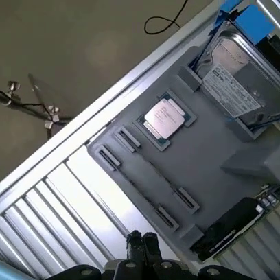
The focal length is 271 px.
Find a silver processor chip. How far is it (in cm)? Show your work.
Position in the image: (165, 118)
Opposite edges: (150, 132), (178, 105)
Size in the image = √((178 - 150)² + (132 - 105)²) = 39 px
Actual size ≈ 4.9 cm
Distance = focal length · actual size / size in the image = 271 · 4.9 / 39 = 34.0 cm
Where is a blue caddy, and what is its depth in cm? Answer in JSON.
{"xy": [251, 75], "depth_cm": 23.7}
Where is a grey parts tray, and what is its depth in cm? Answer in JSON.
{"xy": [210, 157], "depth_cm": 35.8}
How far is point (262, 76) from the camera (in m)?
0.226
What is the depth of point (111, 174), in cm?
36.9
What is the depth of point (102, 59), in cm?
119.1
